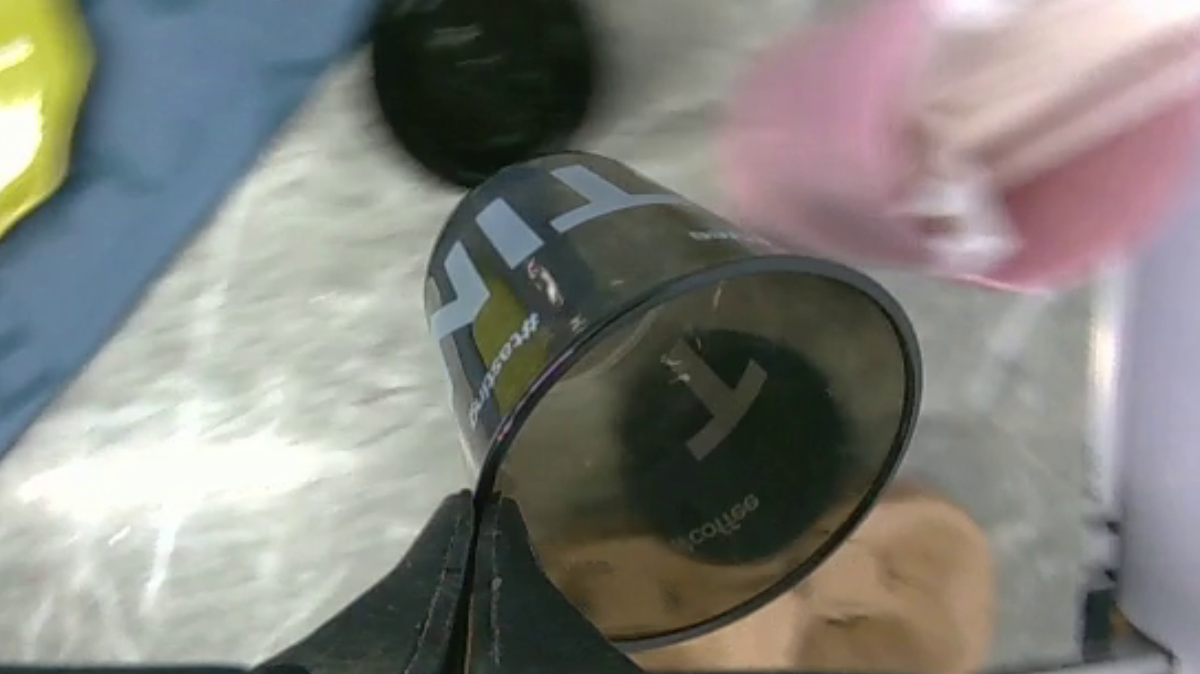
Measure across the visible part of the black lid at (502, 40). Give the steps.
Actual span ~ 7.9 cm
Opposite edges: (376, 93), (580, 9)
Apparent span = sqrt((580 - 376)**2 + (93 - 9)**2) = 221 px
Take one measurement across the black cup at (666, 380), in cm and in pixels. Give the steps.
Actual span ~ 11.0 cm
Opposite edges: (479, 186), (830, 551)
Apparent span = sqrt((830 - 479)**2 + (551 - 186)**2) = 506 px
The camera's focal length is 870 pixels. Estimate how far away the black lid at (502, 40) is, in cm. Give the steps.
Depth = focal length * actual span / apparent span = 870 * 7.9 / 221 = 31.1 cm
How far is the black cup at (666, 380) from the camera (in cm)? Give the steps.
Depth = focal length * actual span / apparent span = 870 * 11.0 / 506 = 18.9 cm
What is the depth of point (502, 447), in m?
0.142
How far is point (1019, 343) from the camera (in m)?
0.442
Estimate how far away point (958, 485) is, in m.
0.458
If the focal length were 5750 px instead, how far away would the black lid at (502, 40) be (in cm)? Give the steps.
Depth = focal length * actual span / apparent span = 5750 * 7.9 / 221 = 205.5 cm
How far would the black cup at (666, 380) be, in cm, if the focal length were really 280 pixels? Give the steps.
Depth = focal length * actual span / apparent span = 280 * 11.0 / 506 = 6.1 cm
